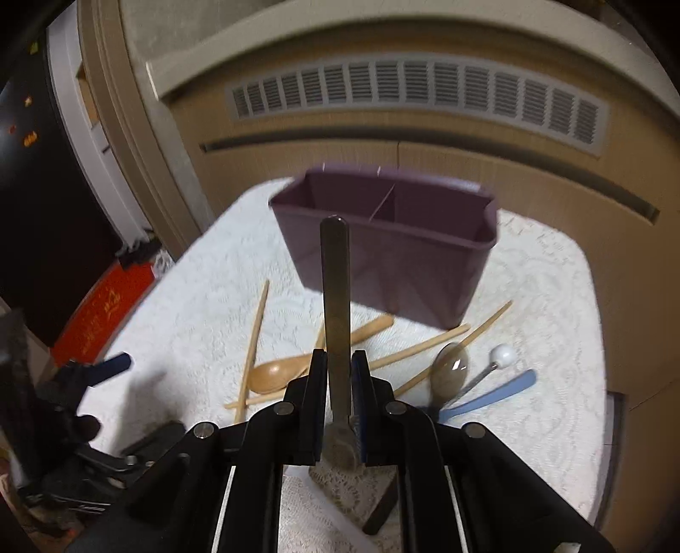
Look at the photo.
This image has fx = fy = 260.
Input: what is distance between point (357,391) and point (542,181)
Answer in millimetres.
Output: 352 millimeters.
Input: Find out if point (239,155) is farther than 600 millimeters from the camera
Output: No.
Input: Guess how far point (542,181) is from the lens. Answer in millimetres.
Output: 246 millimeters.
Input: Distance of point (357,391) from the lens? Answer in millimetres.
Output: 93 millimeters.
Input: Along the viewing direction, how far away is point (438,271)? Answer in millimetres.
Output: 178 millimeters.
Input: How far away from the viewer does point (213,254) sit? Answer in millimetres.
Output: 355 millimeters.
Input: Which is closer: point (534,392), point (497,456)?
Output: Point (497,456).
